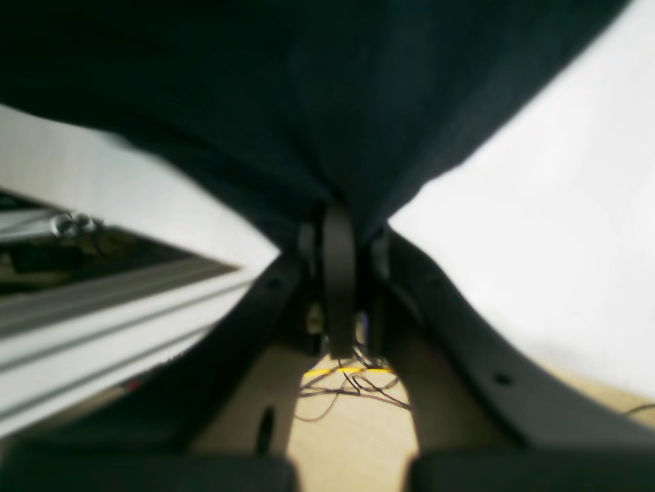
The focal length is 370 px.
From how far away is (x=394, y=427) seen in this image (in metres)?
1.114

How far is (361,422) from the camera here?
45.96 inches

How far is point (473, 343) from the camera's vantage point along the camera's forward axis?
6.3 centimetres

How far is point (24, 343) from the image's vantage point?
0.959 feet

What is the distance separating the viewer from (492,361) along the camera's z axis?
59 millimetres

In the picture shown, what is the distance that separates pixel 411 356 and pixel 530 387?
0.030 metres

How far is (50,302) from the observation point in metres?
0.320

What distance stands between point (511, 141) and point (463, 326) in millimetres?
148

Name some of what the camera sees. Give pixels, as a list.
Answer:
- cloth [300, 115]

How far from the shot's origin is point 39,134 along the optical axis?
1.034ft

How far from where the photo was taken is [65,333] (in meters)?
0.314

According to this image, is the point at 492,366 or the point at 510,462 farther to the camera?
the point at 492,366

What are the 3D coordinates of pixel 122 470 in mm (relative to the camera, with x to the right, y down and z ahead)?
(-21, 23, 39)

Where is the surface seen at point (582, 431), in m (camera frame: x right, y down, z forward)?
(0.033, 0.024, 0.046)

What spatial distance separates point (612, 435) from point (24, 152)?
418mm

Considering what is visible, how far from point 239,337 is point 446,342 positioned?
0.121 ft
